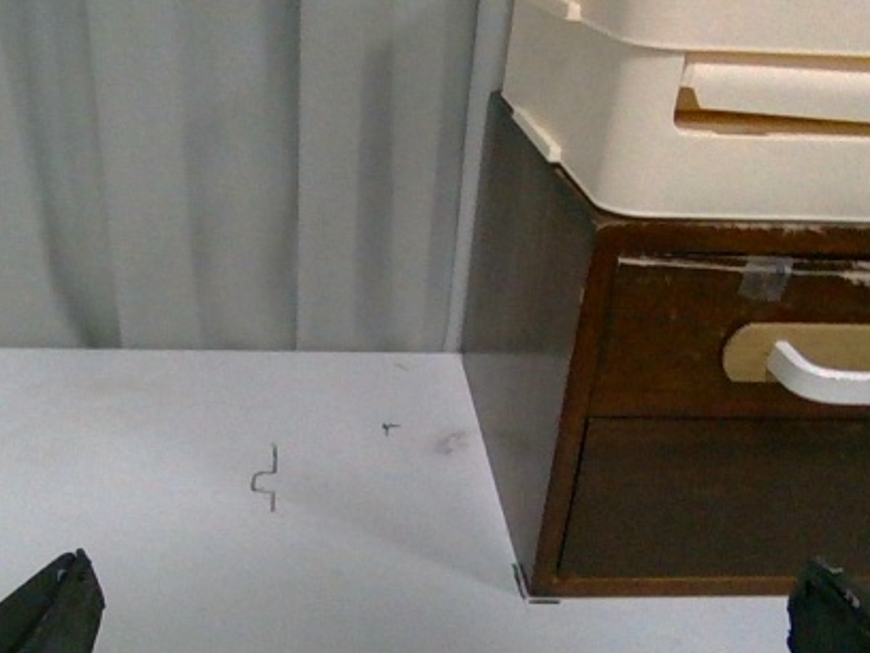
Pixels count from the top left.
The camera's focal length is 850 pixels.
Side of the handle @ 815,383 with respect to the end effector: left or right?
Hmm, right.
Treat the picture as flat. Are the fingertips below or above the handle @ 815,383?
The fingertips appear below the handle @ 815,383 in the picture.
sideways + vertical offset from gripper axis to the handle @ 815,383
You'd move 7.4 inches right and 4.3 inches down.
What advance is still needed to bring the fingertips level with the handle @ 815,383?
Estimated 9.2 inches.
